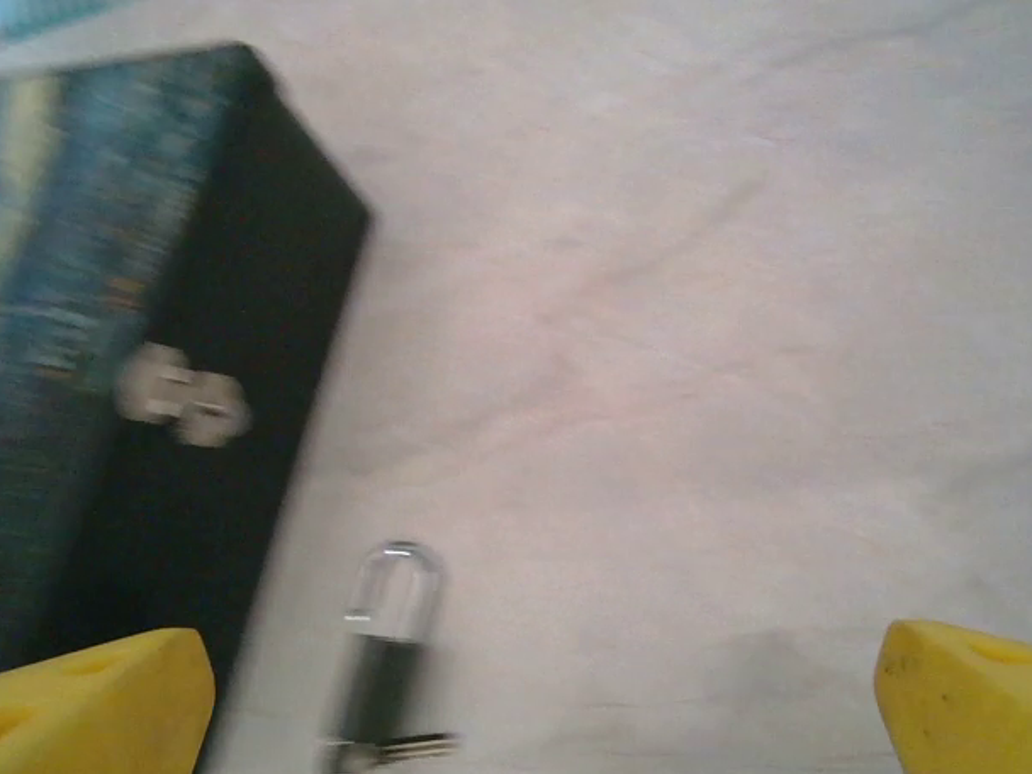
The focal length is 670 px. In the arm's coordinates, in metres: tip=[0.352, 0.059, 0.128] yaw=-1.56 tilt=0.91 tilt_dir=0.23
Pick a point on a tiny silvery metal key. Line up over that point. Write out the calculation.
Tiny silvery metal key: at (389, 747)
Where the gripper would land: (644, 685)
Gap right in the picture ≈ -0.079 m
Gap up in the picture ≈ -0.017 m
Picture right, in the arm's axes = (cos(yaw), sin(yaw)) = (cos(-1.56), sin(-1.56)) = (0.011, -1.000)
Picture up, in the arm's axes = (-sin(yaw), cos(yaw)) = (1.000, 0.011)
Move = gap right * picture right + gap up * picture up = -0.079 * (0.011, -1.000) + (-0.017) * (1.000, 0.011) = (-0.018, 0.079) m
Target = tip + move = (0.352, 0.059) + (-0.018, 0.079) = (0.334, 0.138) m
Length of the move = sqrt((-0.018)^2 + 0.079^2) = 0.081 m
Lined up before the move (within 0.02 m)? 0.081 >= 0.02, so no
